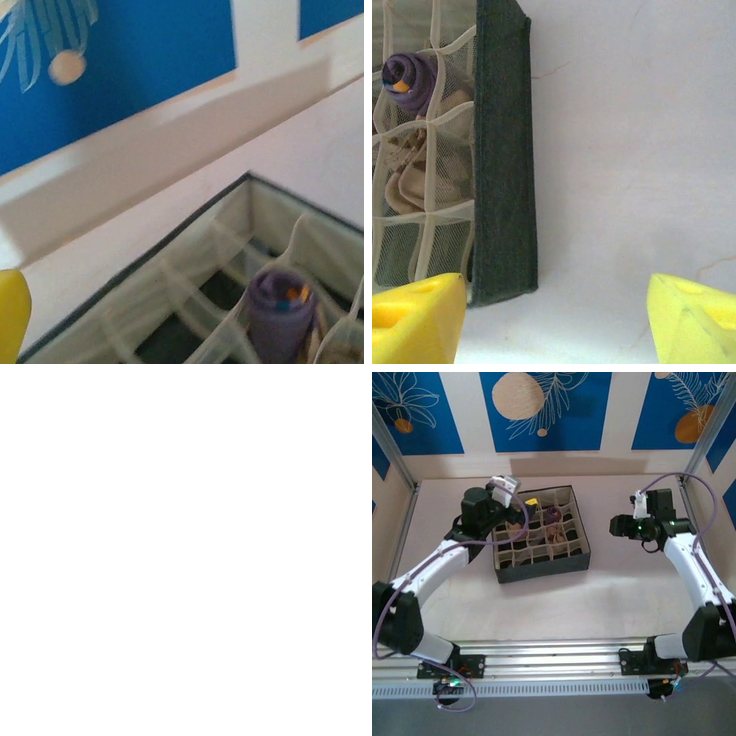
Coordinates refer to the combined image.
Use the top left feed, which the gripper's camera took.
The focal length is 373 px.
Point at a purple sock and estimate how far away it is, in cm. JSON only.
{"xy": [280, 314], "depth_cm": 27.3}
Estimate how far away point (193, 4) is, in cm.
45.2
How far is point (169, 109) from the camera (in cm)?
50.3
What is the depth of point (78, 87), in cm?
41.6
